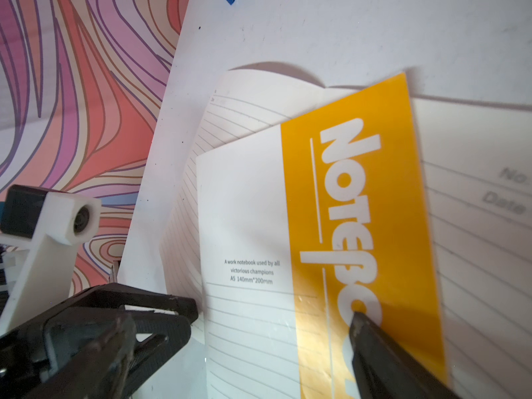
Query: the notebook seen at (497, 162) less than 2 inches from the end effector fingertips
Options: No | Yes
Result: No
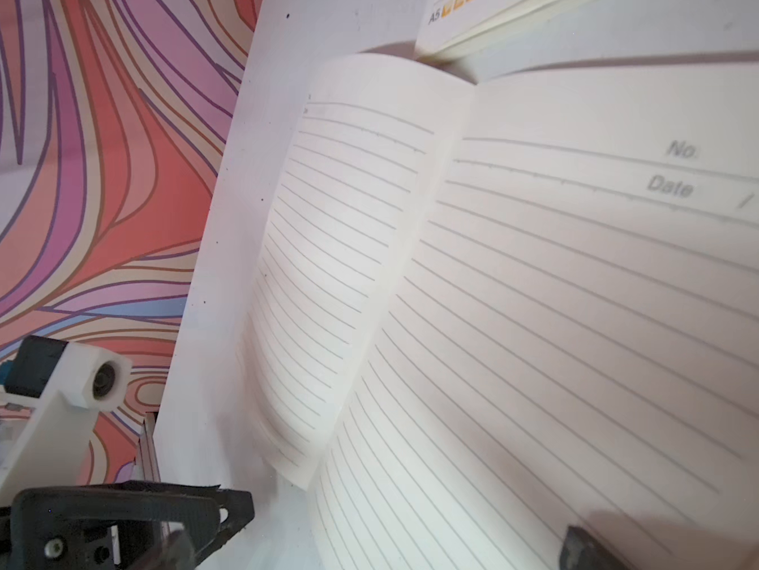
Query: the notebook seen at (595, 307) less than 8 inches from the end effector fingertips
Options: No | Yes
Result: Yes
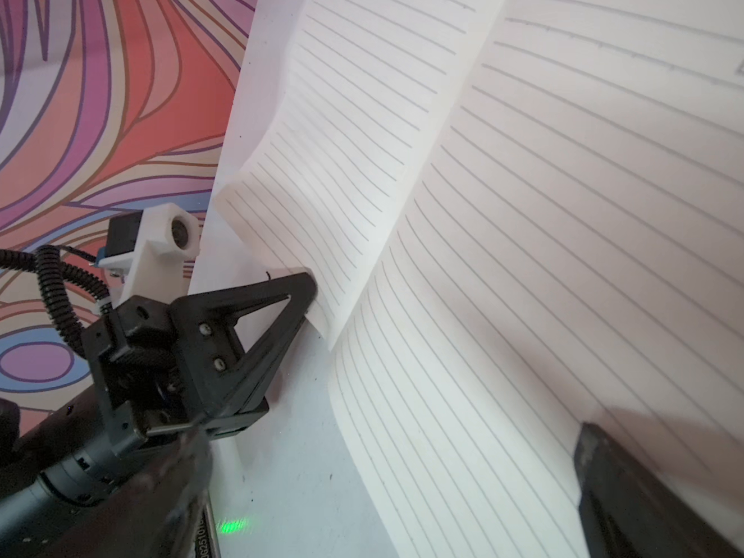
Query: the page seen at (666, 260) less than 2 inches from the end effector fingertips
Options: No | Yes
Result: No
